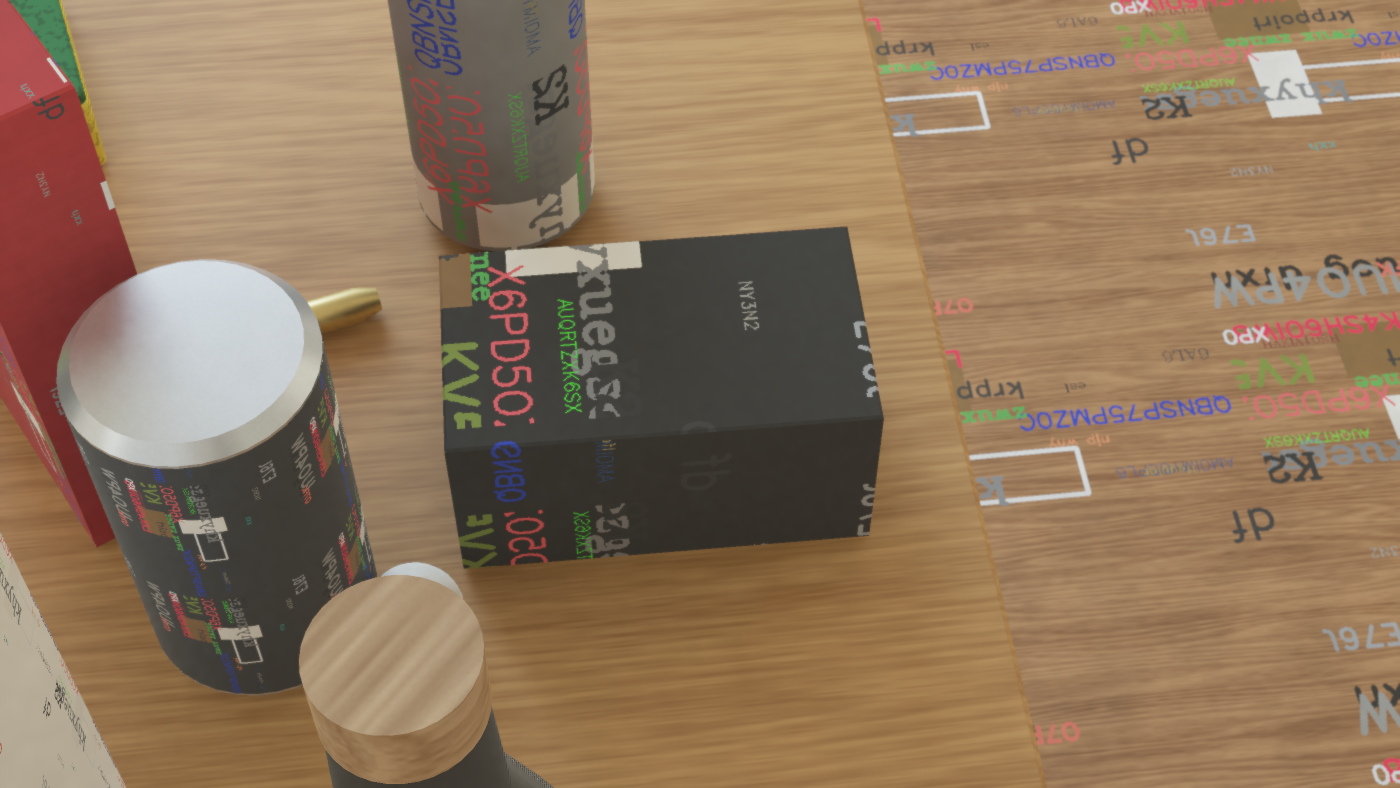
### Does the camera see the box at x=657, y=396 at a greater distance than the can at x=218, y=464?
[1] Yes [2] No
[1]

### Does the camera see the spot at x=303, y=495 at a greater distance than the spot at x=602, y=269?
[1] Yes [2] No
[2]

### Does the camera see the spot at x=640, y=433 at a greater distance than the spot at x=1183, y=645?
[1] No [2] Yes
[1]

### How far from the camera would you say the spot at x=146, y=553 is?
[1] 53.1 cm [2] 86.2 cm
[1]

### Distance, the can at x=218, y=464 to the spot at x=953, y=777?
[1] 33.6 cm [2] 22.3 cm
[2]

### what is distance between the spot at x=662, y=390 and the spot at x=602, y=269
[1] 3.3 cm [2] 4.9 cm
[2]

### Check whether the distance from the camera to the spot at x=662, y=390 exceeds 30 cm.
[1] No [2] Yes
[2]

### Estimate the camera's range to the spot at x=953, y=777.
[1] 57.3 cm [2] 100.1 cm
[1]

